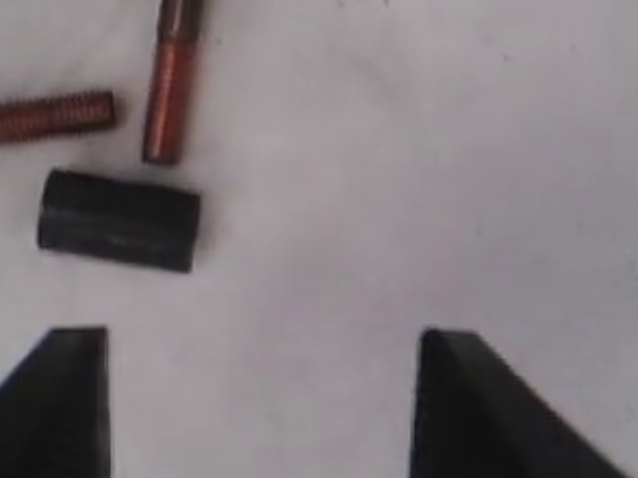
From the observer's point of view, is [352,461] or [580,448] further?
[352,461]

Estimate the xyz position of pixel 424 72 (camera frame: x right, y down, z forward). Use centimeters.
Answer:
(2.4, -3.8, 24.4)

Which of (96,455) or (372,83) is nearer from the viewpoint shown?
(96,455)

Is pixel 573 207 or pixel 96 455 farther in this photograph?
pixel 573 207

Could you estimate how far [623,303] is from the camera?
24.9cm

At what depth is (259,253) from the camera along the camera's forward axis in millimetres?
240

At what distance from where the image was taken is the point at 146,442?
0.774 feet

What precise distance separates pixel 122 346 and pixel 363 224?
0.060m

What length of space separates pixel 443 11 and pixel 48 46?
9.0cm

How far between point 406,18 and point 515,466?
0.553ft

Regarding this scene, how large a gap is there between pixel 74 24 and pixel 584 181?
12.0 cm

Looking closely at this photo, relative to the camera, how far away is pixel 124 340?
9.32 inches

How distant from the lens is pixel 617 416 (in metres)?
0.249

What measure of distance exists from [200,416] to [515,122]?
3.78 inches

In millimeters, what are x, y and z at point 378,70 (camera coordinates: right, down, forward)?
(14, -38, 243)

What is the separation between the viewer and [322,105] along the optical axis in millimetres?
242

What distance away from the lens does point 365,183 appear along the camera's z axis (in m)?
0.242

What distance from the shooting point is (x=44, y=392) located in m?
0.099

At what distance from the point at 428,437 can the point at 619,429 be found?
0.149 meters

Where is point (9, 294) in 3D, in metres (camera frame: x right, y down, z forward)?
(-0.066, 0.012, 0.229)

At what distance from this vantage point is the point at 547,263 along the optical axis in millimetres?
247
